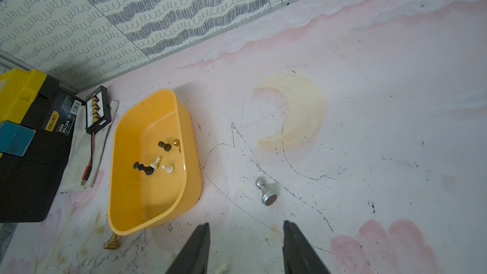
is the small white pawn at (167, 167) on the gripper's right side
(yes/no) No
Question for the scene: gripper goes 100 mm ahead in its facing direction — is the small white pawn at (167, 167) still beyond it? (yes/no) Yes
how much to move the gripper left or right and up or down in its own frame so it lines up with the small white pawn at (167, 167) Left 156 mm and down 149 mm
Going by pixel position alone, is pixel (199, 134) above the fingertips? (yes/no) Yes
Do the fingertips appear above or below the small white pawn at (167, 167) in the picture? Below
